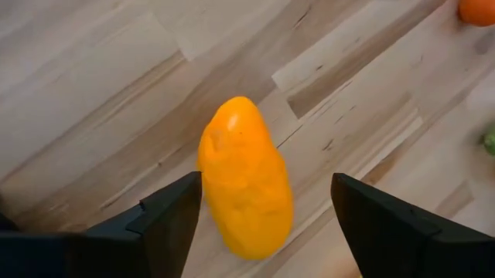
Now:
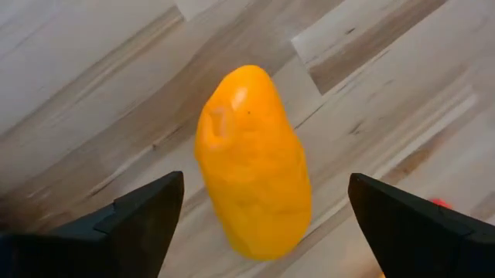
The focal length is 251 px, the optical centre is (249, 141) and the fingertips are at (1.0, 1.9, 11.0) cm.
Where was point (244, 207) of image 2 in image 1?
[239, 209]
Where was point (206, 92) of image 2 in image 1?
[204, 118]
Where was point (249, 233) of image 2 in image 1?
[244, 231]
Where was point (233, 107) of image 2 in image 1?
[228, 129]
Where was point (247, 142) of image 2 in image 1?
[240, 156]
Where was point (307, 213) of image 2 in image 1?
[290, 215]
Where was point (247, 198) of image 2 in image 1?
[242, 201]
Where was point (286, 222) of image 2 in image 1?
[273, 222]
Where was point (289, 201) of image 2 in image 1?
[275, 204]
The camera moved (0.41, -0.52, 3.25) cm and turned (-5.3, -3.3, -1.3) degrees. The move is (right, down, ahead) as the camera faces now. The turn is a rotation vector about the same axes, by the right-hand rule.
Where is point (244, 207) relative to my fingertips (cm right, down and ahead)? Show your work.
Same point in image 1: (239, 209)
Lens distortion: small
With the camera's turn undone = (239, 209) rotated by (5.3, 3.3, 1.3) degrees = (252, 184)
Disparity in y = 184 − 207 = -23 px
Pixels from centre = 184 − 141 = 43 px
Depth = (focal length × move down − pixels from centre × move ahead) / disparity = (251 × (-0.52) − 43 × 3.25) / (-23) = (-130.52 − 139.75) / (-23) = -270.27 / (-23) = 11.8 cm
Right of the camera = (x − centre x) × depth / focal length = (244 − 249) × 11.8 / 251 = -0.2 cm
Down from the camera = (y − centre y) × depth / focal length = (207 − 141) × 11.8 / 251 = 3.1 cm
Offset = (right, down, depth) − fingertips = (-0.2, 3.1, 11.8) − (1.0, 1.9, 11.0) = (-1.2, 1.2, 0.8) cm
Is that point where the fingertips would close? maybe
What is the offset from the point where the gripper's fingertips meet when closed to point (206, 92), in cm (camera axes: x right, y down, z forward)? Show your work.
Same point in image 1: (204, 118)
Lens distortion: small
With the camera's turn undone = (204, 118) rotated by (5.3, 3.3, 1.3) degrees = (219, 94)
Disparity in x = 219 − 206 = 13 px
Pixels from centre = 219 − 249 = -30 px
Depth = (focal length × move right − pixels from centre × move ahead) / disparity = (251 × 0.41 − (-30) × 3.25) / 13 = (102.91 − (-97.5)) / 13 = 200.41 / 13 = 15.4 cm
Right of the camera = (x − centre x) × depth / focal length = (206 − 249) × 15.4 / 251 = -2.6 cm
Down from the camera = (y − centre y) × depth / focal length = (92 − 141) × 15.4 / 251 = -3.0 cm
Offset = (right, down, depth) − fingertips = (-2.6, -3.0, 15.4) − (1.0, 1.9, 11.0) = (-3.6, -4.9, 4.4) cm
Is that point where the fingertips would close? no
